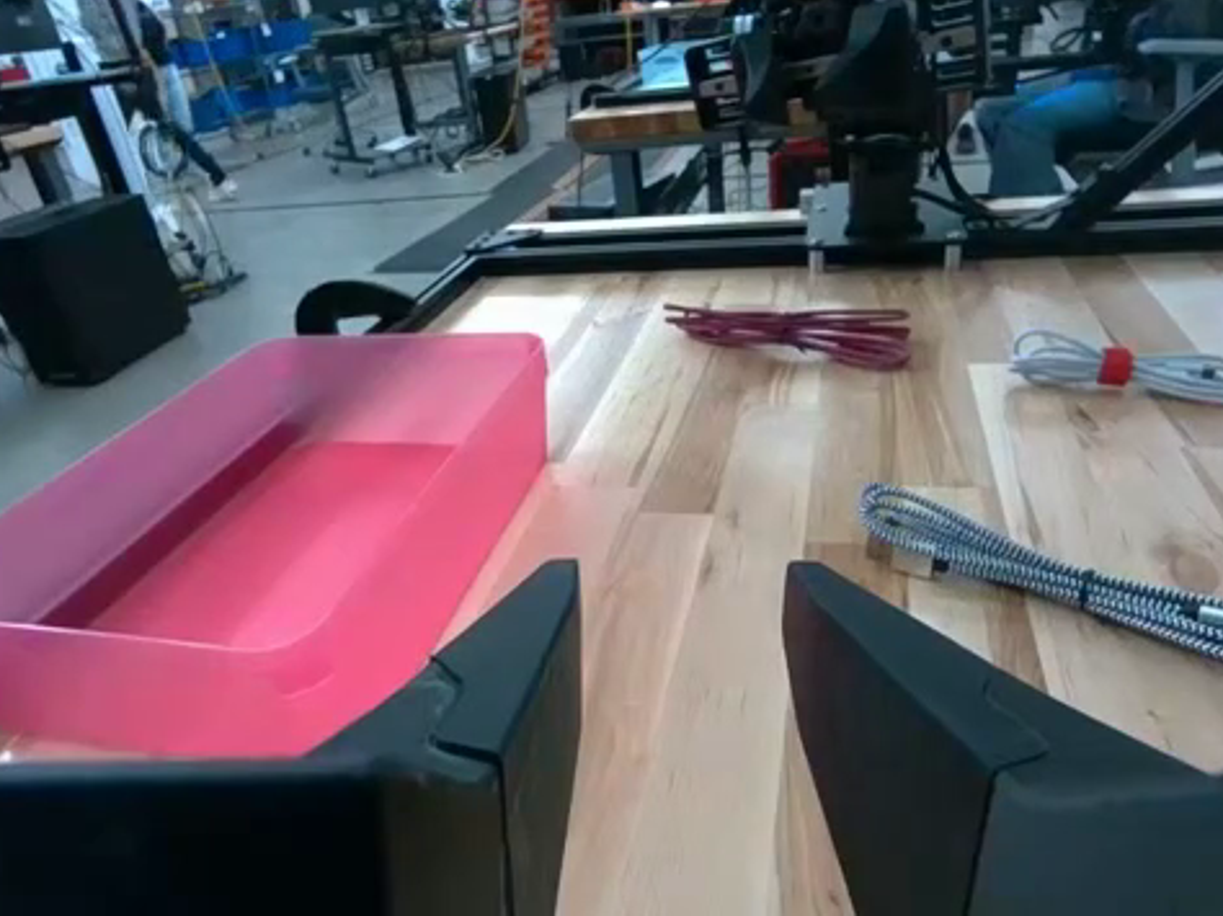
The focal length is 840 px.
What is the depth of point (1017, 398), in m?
0.46
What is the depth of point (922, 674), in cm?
7.5
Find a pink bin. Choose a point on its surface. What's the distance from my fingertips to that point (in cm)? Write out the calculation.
Where the fingertips would meet: at (706, 605), depth ≈ 11.0 cm
Pink bin: at (236, 543), depth ≈ 42.0 cm
Forward = object depth - fingertip depth = 42.0 - 11.0 = 31.0 cm
Right of the fingertips ≈ -20.8 cm
Down from the fingertips ≈ 2.3 cm
Total distance = √(forward² + right² + down²) = √(31.0² + (-20.8)² + 2.3²) = 37.4 cm
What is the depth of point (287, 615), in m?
0.36
